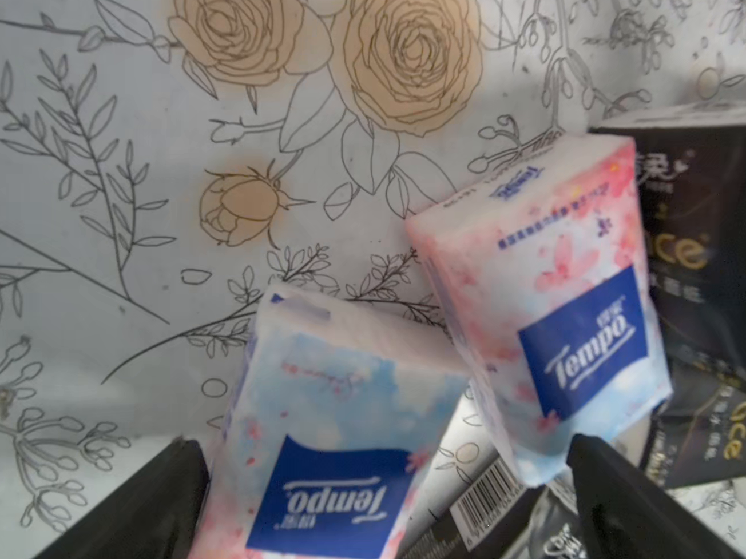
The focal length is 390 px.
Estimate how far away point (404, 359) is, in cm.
8.7
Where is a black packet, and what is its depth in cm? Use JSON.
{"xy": [717, 430], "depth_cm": 12.5}
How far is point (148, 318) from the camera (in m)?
0.097
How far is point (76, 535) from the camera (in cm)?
6.5
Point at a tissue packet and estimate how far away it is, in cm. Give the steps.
Location: (354, 378)
Edge pixels: (223, 426), (418, 483)
Size in the image = sqrt((418 - 223)^2 + (483 - 426)^2) = 203 px
Real size ≈ 4.7 cm
Distance = focal length * real size / size in the image = 390 * 4.7 / 203 = 9.0 cm
